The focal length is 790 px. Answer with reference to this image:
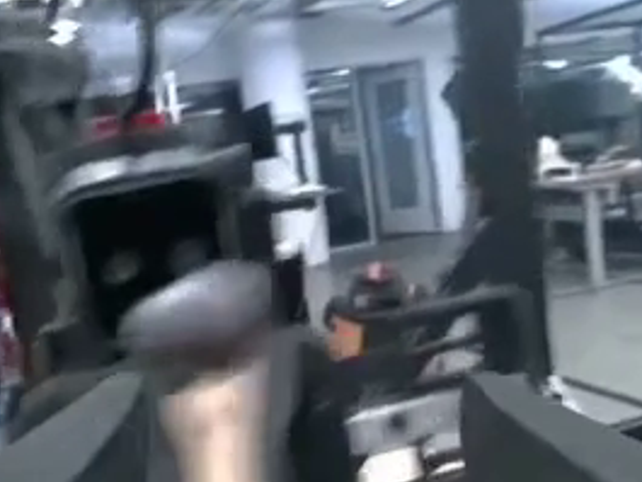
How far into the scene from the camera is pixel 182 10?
4.772m

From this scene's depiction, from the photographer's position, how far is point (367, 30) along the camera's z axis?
4.995 meters

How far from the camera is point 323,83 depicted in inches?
194.50

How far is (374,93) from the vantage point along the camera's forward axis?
16.416ft

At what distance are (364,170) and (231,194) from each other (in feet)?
15.731

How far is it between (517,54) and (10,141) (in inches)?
15.42

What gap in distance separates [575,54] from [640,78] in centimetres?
39.9

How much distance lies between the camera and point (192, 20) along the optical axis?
478.2 centimetres

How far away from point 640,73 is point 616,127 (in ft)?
1.093

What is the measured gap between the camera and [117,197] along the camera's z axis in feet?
0.699

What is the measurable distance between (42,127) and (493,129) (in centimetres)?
35.3

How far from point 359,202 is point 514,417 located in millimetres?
4894

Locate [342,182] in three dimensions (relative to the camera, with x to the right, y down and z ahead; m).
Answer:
(0.118, -0.357, 4.950)

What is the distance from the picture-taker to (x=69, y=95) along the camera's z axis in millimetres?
390

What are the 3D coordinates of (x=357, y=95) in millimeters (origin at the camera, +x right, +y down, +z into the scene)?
(207, -900, 4982)

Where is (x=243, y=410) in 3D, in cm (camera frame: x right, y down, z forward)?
(-1.8, 3.9, 18.0)

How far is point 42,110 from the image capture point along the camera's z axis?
1.246 feet

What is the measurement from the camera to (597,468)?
0.251 feet
